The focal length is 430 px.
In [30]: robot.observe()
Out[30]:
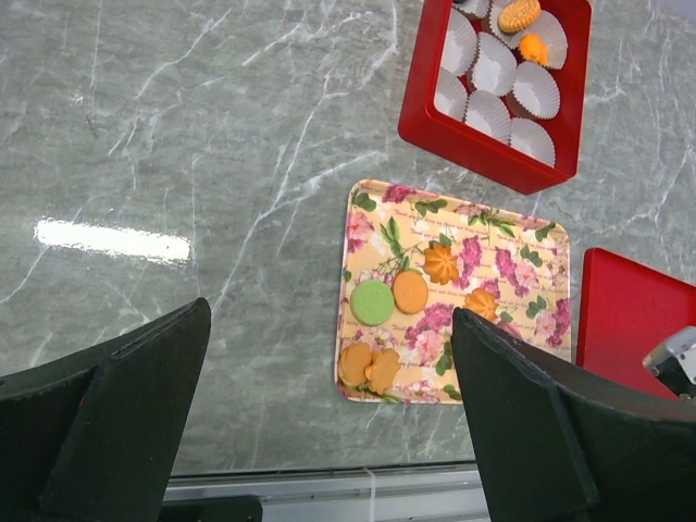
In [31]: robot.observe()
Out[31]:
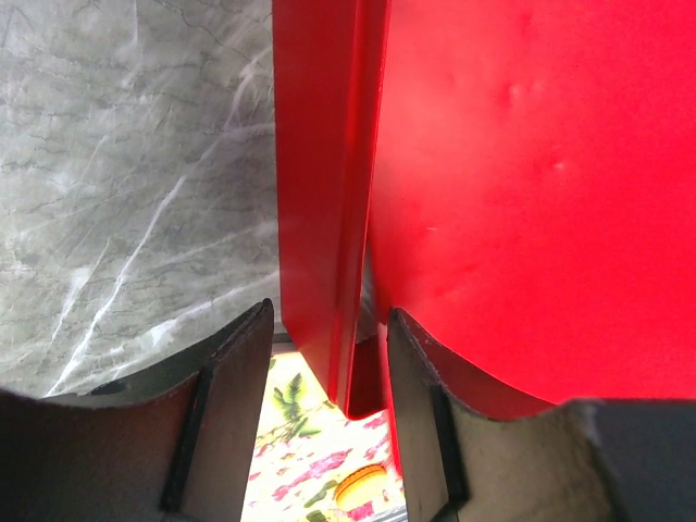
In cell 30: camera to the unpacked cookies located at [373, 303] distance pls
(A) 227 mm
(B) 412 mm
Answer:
B
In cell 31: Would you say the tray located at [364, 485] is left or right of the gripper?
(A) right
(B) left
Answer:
A
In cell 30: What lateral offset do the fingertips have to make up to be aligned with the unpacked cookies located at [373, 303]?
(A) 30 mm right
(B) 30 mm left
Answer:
A
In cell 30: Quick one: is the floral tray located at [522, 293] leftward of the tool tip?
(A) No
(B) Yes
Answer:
A
